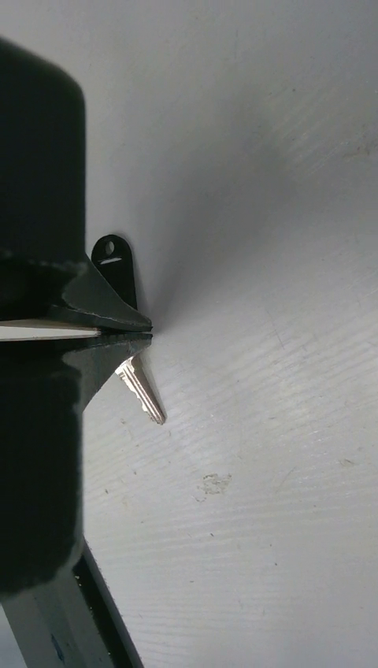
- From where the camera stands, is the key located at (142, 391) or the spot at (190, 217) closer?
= spot at (190, 217)
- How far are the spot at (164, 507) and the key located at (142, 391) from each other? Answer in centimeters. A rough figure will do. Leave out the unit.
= 6
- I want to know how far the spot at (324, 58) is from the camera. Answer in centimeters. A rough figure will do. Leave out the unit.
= 10
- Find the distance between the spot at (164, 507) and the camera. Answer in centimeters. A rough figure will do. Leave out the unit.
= 17
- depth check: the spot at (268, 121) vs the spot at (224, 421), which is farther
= spot at (224, 421)
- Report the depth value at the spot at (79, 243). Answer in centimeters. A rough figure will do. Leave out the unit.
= 3
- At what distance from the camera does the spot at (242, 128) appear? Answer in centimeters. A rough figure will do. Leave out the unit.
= 12
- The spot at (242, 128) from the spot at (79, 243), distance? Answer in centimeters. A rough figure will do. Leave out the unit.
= 11
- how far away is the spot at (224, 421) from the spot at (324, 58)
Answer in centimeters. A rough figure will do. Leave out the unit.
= 13
